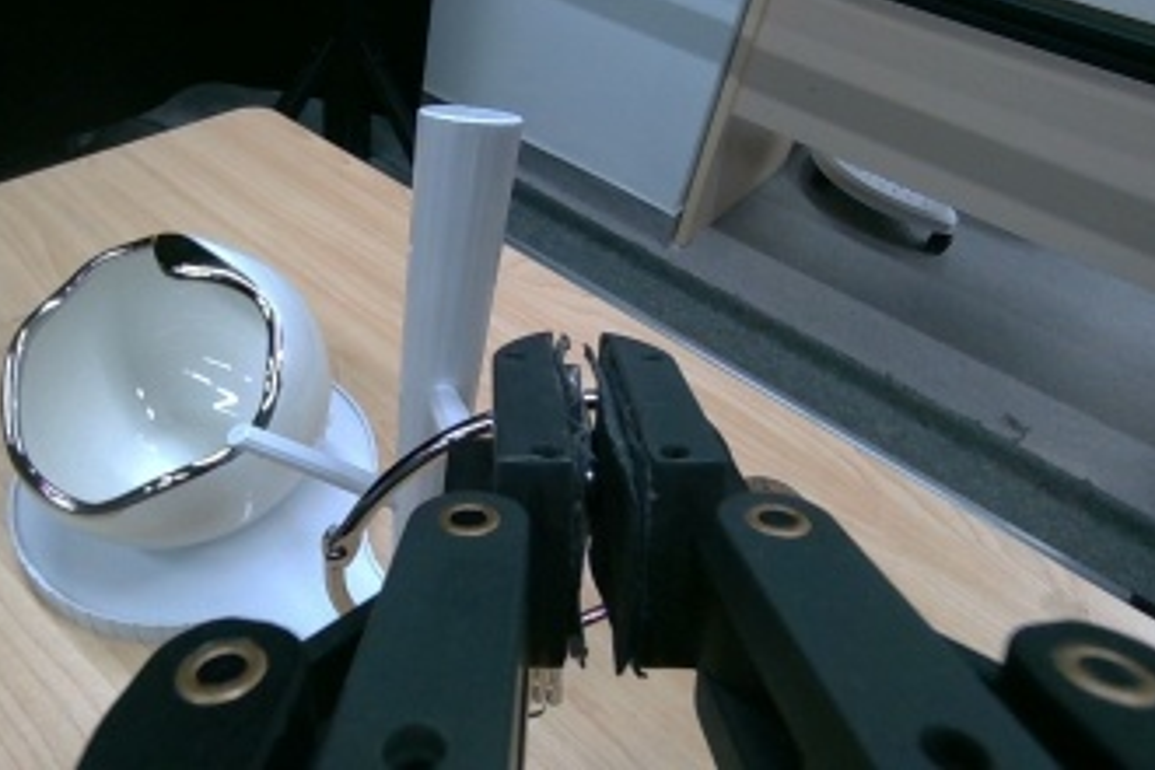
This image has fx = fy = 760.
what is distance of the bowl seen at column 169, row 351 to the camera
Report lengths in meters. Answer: About 0.366 m
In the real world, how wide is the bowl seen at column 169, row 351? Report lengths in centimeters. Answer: About 12.6 cm
